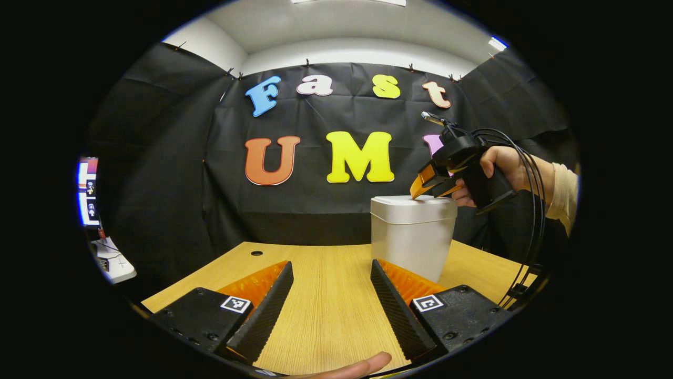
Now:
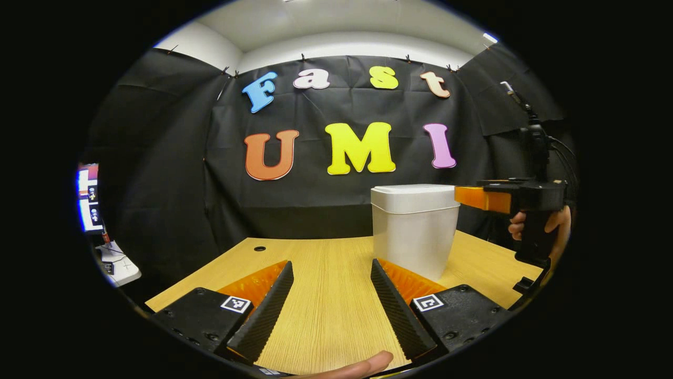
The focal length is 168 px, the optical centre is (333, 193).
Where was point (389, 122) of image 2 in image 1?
[390, 132]
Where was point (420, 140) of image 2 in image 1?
[419, 150]
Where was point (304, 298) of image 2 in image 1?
[302, 303]
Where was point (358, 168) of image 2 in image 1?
[357, 177]
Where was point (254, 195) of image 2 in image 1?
[253, 199]
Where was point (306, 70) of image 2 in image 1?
[310, 76]
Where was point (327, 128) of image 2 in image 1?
[328, 136]
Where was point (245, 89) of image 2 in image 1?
[248, 92]
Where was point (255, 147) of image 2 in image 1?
[256, 151]
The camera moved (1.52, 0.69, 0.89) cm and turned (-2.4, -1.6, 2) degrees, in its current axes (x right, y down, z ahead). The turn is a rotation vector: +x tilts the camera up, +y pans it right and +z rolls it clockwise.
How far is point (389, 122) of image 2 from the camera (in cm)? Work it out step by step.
Match in image 1: (390, 132)
Lens distortion: too large to triangulate
Depth: about 78.8 cm
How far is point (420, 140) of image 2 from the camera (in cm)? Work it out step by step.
Match in image 1: (419, 150)
Lens distortion: too large to triangulate
Depth: about 77.2 cm
